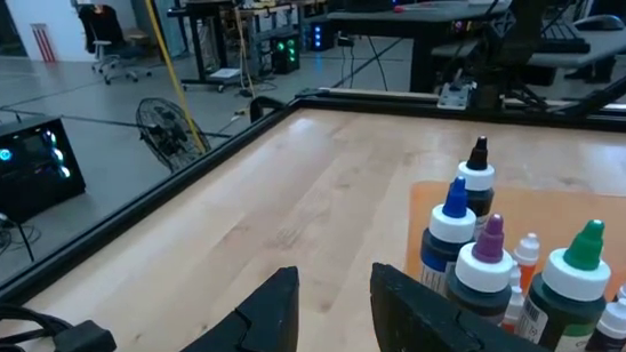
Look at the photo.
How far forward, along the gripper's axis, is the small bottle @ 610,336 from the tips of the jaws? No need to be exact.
0.10m
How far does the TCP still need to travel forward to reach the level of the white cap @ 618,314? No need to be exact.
0.10m
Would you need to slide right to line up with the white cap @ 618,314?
Yes
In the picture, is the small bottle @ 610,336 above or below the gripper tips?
Below
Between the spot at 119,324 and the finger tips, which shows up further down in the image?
The spot at 119,324
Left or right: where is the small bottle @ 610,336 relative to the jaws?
Right
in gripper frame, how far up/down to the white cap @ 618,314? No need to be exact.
Down by 0.09m
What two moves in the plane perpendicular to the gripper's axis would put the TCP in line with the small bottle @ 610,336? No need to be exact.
Right by 0.19m, down by 0.10m
